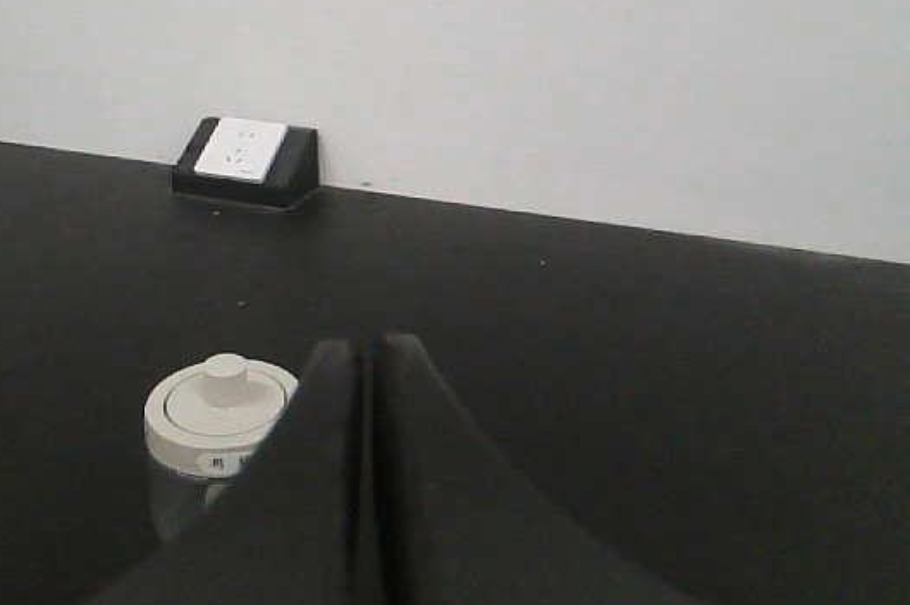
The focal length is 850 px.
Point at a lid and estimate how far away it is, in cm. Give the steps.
Position in the image: (215, 408)
Edges: (171, 468), (246, 359)
Apparent size = √((246 - 171)² + (468 - 359)²) = 132 px
True size ≈ 6.3 cm
Distance from the camera = focal length · true size / apparent size = 850 · 6.3 / 132 = 40.6 cm
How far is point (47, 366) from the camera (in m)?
0.626
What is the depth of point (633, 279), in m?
0.770
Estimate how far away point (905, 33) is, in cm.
75.7
